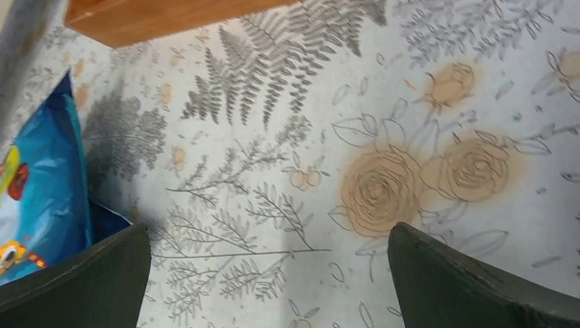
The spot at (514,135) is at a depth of 16.8 cm.
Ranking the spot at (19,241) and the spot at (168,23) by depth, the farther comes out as the spot at (168,23).
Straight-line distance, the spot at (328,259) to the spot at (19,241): 20.9 cm.
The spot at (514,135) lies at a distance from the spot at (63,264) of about 16.4 cm.
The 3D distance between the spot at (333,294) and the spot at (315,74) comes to 11.8 cm.
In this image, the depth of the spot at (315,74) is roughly 23.4 cm.
